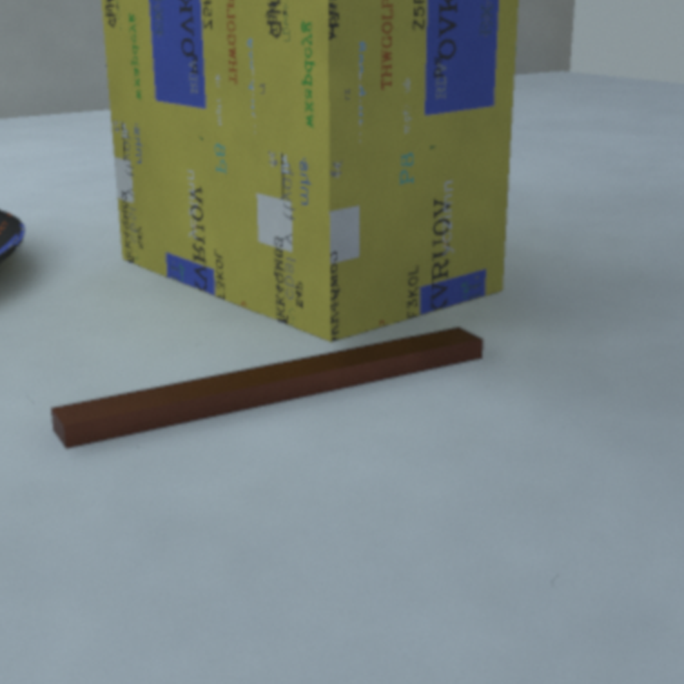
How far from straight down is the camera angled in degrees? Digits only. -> 70
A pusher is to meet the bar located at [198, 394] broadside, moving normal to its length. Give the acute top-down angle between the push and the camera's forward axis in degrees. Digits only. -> 29
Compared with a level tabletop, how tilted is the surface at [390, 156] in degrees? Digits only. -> 90
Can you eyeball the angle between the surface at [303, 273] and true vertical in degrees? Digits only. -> 0
